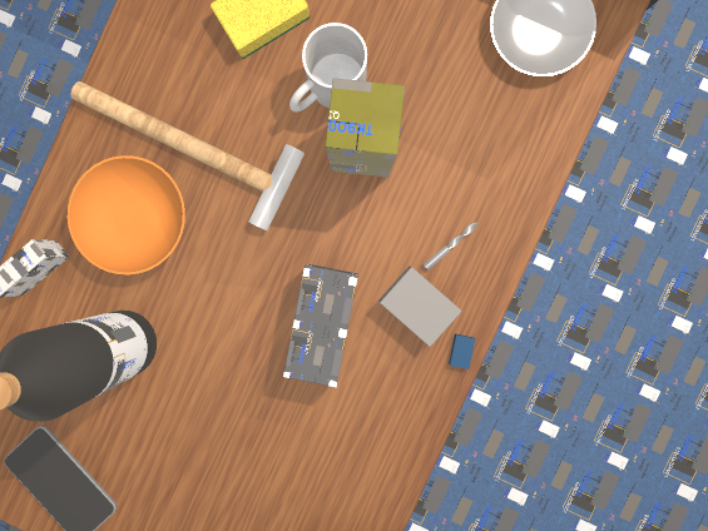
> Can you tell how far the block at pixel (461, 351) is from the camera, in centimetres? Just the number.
84.5
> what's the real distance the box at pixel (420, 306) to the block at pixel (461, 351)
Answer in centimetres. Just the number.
8.6
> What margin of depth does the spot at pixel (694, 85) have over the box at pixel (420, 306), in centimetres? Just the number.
79.1
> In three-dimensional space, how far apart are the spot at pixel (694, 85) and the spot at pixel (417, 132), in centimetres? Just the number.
108.2
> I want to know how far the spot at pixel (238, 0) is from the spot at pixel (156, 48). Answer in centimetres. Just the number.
13.1
